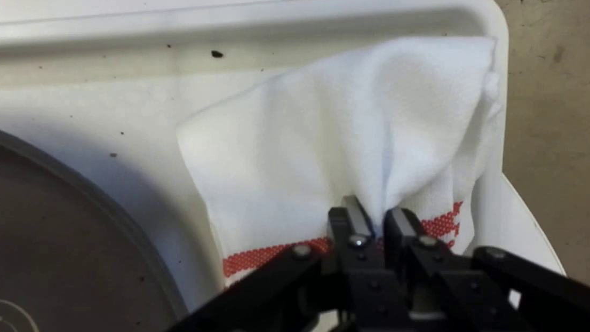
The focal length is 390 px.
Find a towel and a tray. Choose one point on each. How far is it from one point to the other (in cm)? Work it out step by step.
Towel: pixel (279, 181), depth ≈ 17.4 cm
Tray: pixel (129, 87), depth ≈ 24.3 cm
Difference across the image ≈ 11.2 cm
Depth difference = 24.3 − 17.4 = 6.9 cm
Total distance = √(difference across the image² + depth difference²) = √(11.2² + 6.9²) = 13.2 cm
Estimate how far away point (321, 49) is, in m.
0.24
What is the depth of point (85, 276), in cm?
26.4
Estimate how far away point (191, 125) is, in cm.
17.4
